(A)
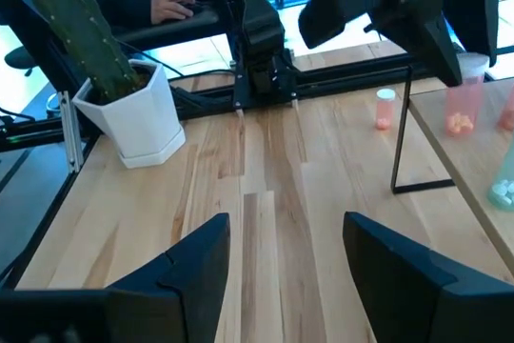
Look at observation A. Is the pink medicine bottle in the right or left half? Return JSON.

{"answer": "right"}

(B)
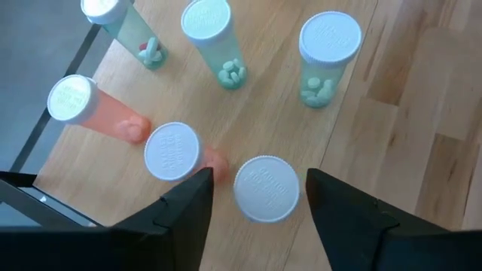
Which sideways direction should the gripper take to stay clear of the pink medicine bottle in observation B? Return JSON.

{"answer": "right"}

